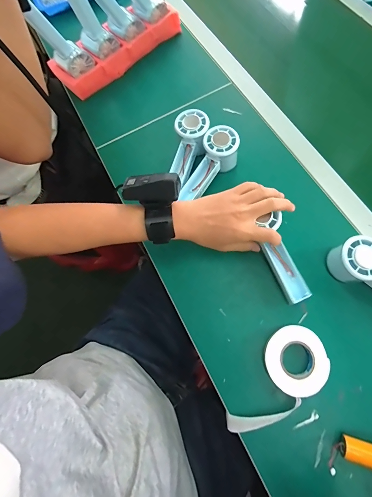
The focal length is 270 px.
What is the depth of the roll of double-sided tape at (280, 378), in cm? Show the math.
Edge pixels: (302, 326), (240, 433)
Real span ≈ 15.7 cm
Apparent span = sqrt((302 - 240)^2 + (433 - 326)^2) = 124 px
Depth = focal length * real span / apparent span = 270 * 15.7 / 124 = 34.2 cm
